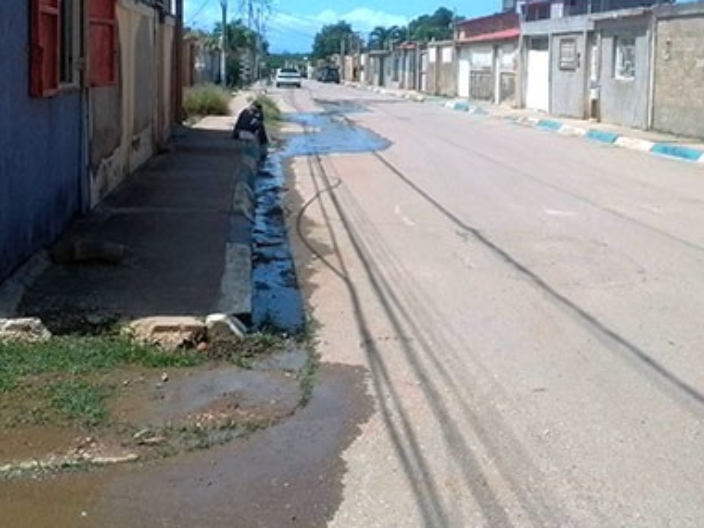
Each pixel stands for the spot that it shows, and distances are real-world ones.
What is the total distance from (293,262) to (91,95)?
10.1 feet

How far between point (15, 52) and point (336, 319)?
121 inches

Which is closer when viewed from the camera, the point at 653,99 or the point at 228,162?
the point at 228,162

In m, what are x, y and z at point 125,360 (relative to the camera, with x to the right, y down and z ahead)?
(-1.39, 0.59, 7.35)

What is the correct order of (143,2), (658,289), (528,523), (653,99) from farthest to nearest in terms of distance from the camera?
(653,99) → (143,2) → (658,289) → (528,523)

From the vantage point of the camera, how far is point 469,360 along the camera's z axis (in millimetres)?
7788

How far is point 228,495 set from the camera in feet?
17.5

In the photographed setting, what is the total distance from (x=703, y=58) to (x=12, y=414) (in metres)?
26.9

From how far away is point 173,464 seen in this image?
5.74 meters

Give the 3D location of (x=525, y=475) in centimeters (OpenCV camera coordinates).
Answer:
(80, 98, 558)

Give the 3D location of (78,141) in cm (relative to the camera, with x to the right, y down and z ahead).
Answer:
(-281, -126, 1231)

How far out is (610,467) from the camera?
571 cm

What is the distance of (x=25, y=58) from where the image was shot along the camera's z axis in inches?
356

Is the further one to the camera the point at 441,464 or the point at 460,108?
the point at 460,108

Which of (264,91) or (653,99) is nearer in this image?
(653,99)

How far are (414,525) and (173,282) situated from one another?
4850 millimetres

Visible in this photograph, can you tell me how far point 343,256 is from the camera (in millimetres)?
12079

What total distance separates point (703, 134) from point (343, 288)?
22177 mm

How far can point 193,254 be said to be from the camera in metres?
10.7

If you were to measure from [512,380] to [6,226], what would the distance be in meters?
3.81

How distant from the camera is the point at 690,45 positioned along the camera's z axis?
31.2 meters

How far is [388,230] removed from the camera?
45.3 ft

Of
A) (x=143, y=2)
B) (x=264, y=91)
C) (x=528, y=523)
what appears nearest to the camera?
(x=528, y=523)
